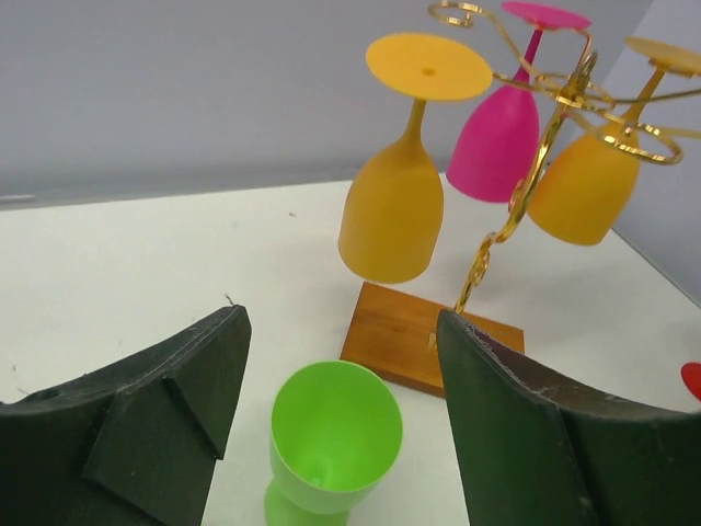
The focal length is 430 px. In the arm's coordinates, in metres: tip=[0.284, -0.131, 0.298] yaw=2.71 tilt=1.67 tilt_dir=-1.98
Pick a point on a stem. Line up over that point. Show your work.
Stem: pixel (539, 35)
Where the gripper would land: below the picture
Error right in the picture ~ 0.152 m
Error up in the picture ~ 0.299 m
Picture right, in the arm's axes = (cos(yaw), sin(yaw)) = (cos(2.71), sin(2.71)) = (-0.908, 0.418)
Picture up, in the arm's axes = (-sin(yaw), cos(yaw)) = (-0.418, -0.908)
Move = error right * picture right + error up * picture up = 0.152 * (-0.908, 0.418) + 0.299 * (-0.418, -0.908) = (-0.263, -0.208) m
Target = tip + move = (0.284, -0.131) + (-0.263, -0.208) = (0.021, -0.339) m
Distance to move = sqrt((-0.263)**2 + (-0.208)**2) = 0.335 m
Already lined up (within 0.02 m)? 0.335 >= 0.02, so no
